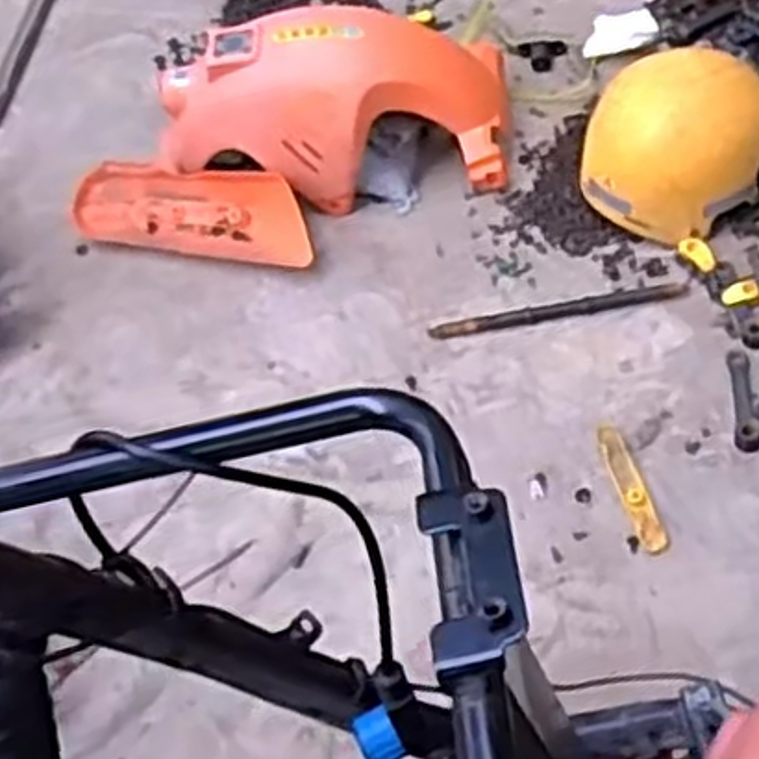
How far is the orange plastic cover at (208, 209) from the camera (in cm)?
145.6
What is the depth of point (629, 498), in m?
1.145
